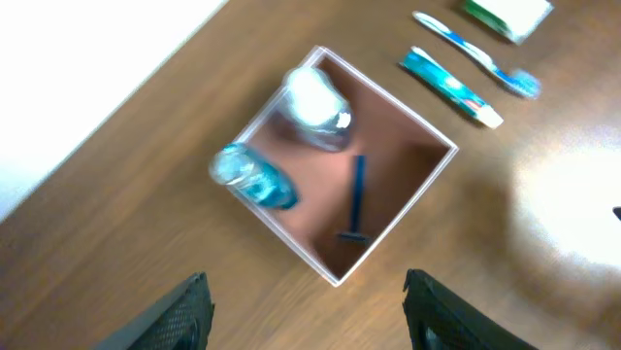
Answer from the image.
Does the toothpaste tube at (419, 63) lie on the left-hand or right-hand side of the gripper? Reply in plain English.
With the gripper as reference, the toothpaste tube sits to the right.
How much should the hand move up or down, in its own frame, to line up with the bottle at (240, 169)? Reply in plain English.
The up/down move of the end effector in its own frame that lines it up with the bottle at (240, 169) is 42 millimeters down.
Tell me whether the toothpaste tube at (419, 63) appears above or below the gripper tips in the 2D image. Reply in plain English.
In the 2D image, the toothpaste tube at (419, 63) is above the gripper tips.
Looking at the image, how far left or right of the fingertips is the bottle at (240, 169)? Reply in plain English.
Measured left/right from the fingertips, the bottle at (240, 169) sits 61 millimeters left.
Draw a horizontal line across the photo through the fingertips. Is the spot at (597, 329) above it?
No.
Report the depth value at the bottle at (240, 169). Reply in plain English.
The z-distance from the camera to the bottle at (240, 169) is 270 millimeters.
